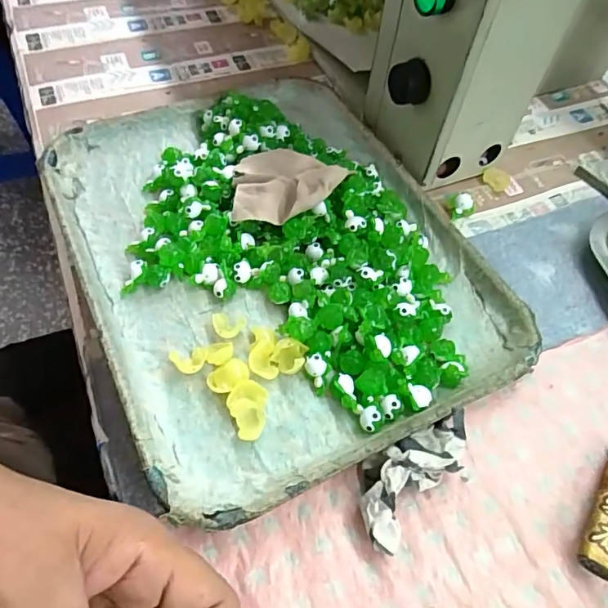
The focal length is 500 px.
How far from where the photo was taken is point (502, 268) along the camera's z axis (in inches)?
15.23

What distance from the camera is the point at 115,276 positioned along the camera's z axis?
1.158 ft

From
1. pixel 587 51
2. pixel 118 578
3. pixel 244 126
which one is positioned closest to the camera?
pixel 118 578

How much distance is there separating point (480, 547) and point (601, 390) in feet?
0.463

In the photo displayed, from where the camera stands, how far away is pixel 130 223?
1.267 feet

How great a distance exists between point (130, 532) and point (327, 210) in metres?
0.248

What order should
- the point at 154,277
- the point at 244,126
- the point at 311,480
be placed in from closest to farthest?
the point at 311,480, the point at 154,277, the point at 244,126

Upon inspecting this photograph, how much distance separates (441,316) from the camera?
1.101 feet

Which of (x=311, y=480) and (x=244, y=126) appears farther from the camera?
(x=244, y=126)

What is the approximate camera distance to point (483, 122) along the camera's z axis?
386 millimetres

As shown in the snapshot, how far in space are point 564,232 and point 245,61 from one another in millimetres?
365

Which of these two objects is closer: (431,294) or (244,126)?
(431,294)

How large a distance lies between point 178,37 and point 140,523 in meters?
0.536

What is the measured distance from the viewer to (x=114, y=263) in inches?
14.19

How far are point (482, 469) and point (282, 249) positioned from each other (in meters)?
0.195

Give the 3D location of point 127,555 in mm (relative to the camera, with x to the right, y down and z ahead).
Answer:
(-67, 95, 187)

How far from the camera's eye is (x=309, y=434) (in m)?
0.297

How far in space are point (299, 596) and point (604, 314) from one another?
288 millimetres

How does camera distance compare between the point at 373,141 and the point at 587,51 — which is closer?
the point at 373,141

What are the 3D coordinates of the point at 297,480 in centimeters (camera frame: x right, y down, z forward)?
(-0.4, 9.5, 26.5)

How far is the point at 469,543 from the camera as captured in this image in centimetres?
27.3

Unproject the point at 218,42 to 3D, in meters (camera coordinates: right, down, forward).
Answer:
(-0.095, -0.292, 0.553)

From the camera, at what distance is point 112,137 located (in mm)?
427
